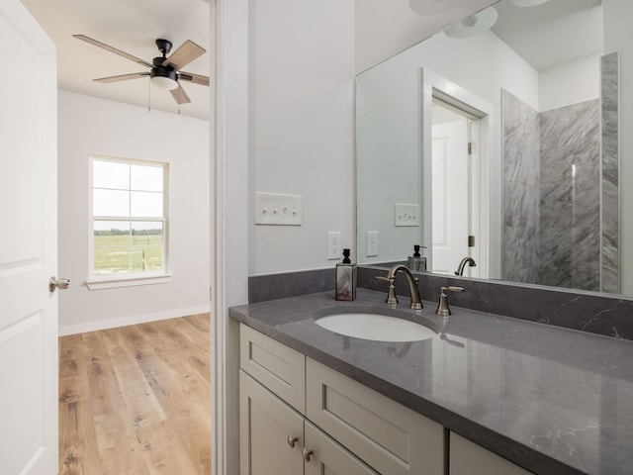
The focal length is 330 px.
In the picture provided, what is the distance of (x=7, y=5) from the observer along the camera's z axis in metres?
1.11

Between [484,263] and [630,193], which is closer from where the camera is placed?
[630,193]

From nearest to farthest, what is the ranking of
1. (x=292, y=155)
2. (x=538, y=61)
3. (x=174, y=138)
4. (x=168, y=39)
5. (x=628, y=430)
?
(x=628, y=430) < (x=538, y=61) < (x=292, y=155) < (x=168, y=39) < (x=174, y=138)

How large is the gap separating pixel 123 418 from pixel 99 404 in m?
0.28

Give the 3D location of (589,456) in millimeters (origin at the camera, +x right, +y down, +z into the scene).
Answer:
(322, 258, 392)

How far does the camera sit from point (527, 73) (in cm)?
104

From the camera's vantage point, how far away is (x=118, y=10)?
2.27 meters

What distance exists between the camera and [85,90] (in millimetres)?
3471

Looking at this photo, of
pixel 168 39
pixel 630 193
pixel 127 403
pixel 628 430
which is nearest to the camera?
pixel 628 430

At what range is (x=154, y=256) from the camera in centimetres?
418

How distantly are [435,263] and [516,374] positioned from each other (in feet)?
2.42

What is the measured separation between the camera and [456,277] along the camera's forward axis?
1.21m

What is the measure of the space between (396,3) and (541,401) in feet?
4.92

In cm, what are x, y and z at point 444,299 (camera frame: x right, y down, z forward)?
(41, 20, 106)

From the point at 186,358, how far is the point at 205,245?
1.85 metres

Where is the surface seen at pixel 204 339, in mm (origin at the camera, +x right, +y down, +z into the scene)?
(-1146, 1045, 3400)

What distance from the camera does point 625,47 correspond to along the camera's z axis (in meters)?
0.84

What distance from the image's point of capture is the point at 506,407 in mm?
509

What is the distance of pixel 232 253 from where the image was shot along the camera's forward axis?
1.18 metres

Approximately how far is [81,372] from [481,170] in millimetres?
3086

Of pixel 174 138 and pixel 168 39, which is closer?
pixel 168 39

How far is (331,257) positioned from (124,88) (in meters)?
3.23
